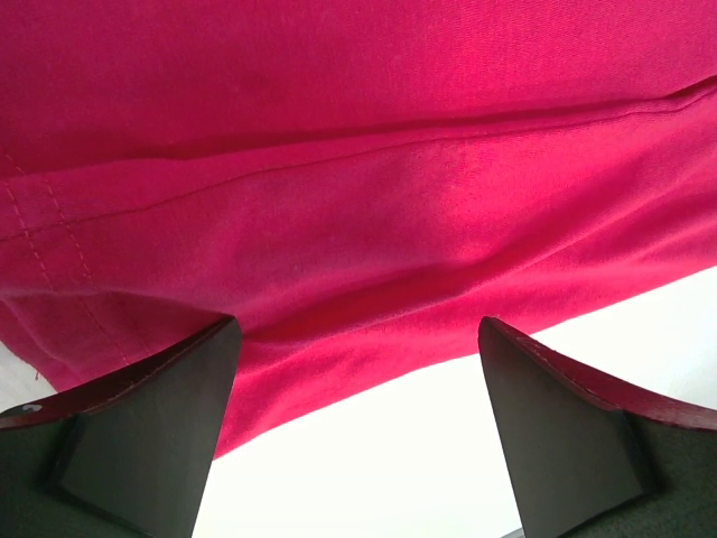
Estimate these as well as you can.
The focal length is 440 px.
- Now find how far the point at (683, 275) is from the point at (593, 56). Use centimetres.
- 14.1 cm.
- Please estimate how far the point at (603, 408) lies from the point at (435, 506). Use centimetres.
- 27.1 cm.
- How far back from the lens is the point at (388, 358)? Use centimetres.
- 18.2 cm.
- How far do you reckon the point at (283, 226) is from the point at (26, 118)? Use centimetres.
- 6.1 cm.
- How much further away from here is the point at (683, 275) than the point at (283, 226)? Use centimetres.
- 9.5 cm.
- Depth of the point at (435, 506) from the viewer? Use centimetres.
- 30.6 cm.
- What's the range from the camera to the point at (26, 118)? Use centimetres.
- 9.2 cm.
- Hey, which is nearer the camera, the point at (603, 408) or the point at (593, 56)?
- The point at (603, 408).
